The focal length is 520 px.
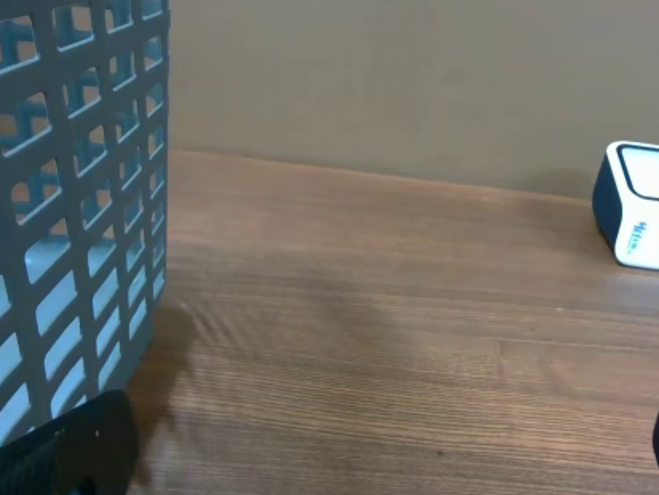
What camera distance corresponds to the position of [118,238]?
0.250 meters

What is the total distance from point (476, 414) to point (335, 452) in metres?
0.091

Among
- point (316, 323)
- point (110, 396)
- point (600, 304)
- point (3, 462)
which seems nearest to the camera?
point (3, 462)

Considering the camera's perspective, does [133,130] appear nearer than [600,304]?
Yes

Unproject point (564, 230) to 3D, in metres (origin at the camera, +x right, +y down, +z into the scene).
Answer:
(0.250, -0.018, 0.524)

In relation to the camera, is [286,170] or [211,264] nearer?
[211,264]

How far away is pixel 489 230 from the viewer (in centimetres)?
51.7

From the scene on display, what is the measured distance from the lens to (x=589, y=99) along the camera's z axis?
552 millimetres

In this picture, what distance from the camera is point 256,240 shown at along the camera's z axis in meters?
0.479

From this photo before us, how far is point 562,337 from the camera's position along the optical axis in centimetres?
37.9

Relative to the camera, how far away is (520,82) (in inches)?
21.92

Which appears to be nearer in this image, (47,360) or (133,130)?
(47,360)

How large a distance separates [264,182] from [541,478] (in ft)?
1.346

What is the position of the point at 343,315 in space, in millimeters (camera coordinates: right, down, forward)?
(12, 51, 395)

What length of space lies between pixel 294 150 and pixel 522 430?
1.447ft

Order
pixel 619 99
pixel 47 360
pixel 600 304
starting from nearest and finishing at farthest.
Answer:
pixel 47 360, pixel 600 304, pixel 619 99

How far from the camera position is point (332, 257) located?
461 millimetres

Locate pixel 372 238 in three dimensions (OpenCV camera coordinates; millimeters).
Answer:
(42, -8, 491)

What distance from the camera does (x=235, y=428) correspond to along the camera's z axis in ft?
1.003

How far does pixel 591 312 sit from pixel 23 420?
384 mm

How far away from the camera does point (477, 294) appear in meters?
0.422

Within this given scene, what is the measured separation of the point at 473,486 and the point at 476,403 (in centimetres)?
5.9

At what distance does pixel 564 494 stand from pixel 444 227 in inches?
11.45
